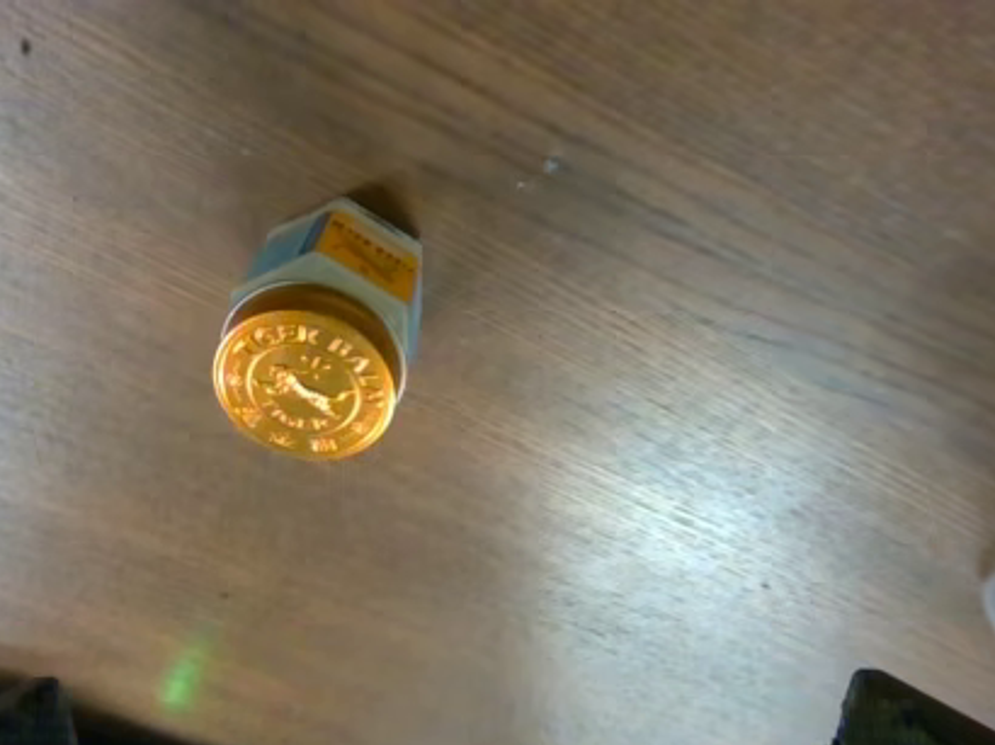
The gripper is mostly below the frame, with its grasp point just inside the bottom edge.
[request] By how much should the gripper move forward to bring its tips level with the container seen at column 311, row 362, in centimetres?
[reply] 7.9 cm.
[request] Give me the in-plane correction for aiming the gripper at the container seen at column 311, row 362. [centimetres]
[reply] Just 3.0 cm left and 1.6 cm up.
